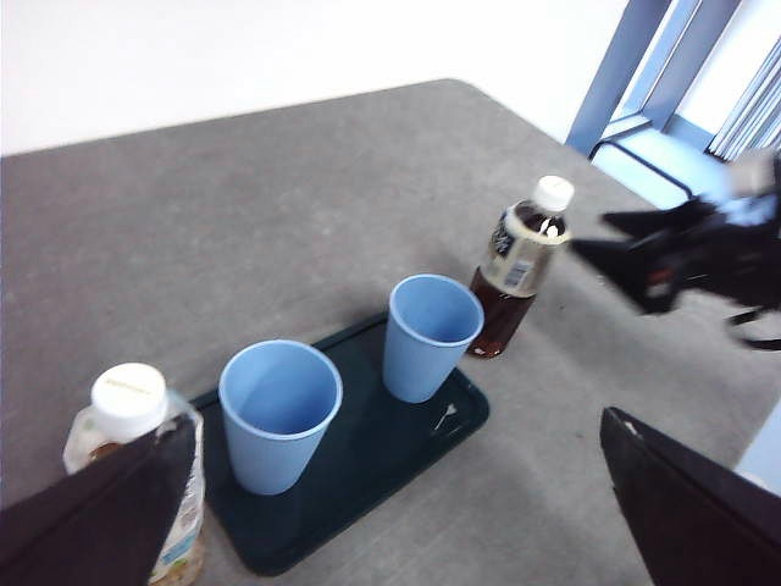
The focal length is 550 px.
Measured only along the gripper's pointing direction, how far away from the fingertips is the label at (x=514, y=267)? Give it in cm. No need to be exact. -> 40 cm
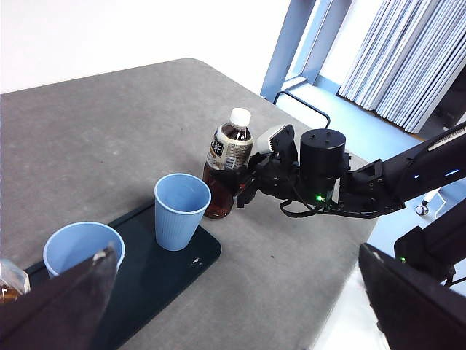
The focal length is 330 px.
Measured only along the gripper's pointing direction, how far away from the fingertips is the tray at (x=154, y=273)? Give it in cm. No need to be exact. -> 31 cm
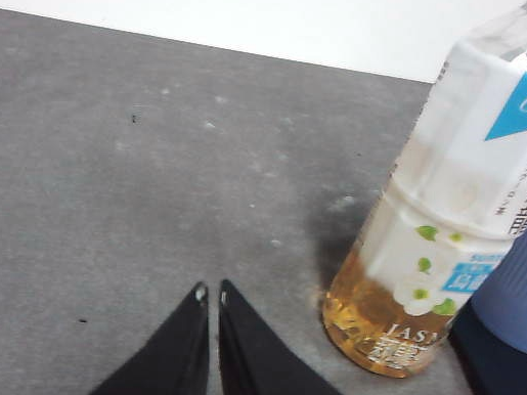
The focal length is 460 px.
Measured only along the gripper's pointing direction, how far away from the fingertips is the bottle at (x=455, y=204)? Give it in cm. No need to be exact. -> 8 cm
